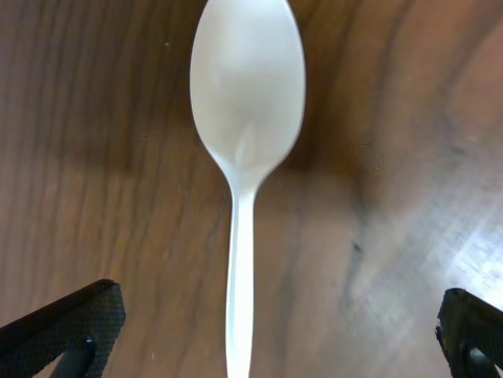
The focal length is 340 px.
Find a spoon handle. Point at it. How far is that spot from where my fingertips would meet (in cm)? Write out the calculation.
Where the fingertips would meet: pixel (278, 312), depth ~ 9.5 cm
Spoon handle: pixel (241, 257), depth ~ 13.6 cm
Ahead = object depth - fingertip depth = 13.6 - 9.5 = 4.1 cm
Right of the fingertips ~ -1.5 cm
Down from the fingertips ~ -0.7 cm
Distance = sqrt(ahead**2 + right**2 + down**2) = sqrt(4.1**2 + (-1.5)**2 + (-0.7)**2) = 4.4 cm
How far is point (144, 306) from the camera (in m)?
0.15
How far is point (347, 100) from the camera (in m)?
0.12
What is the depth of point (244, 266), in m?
0.14
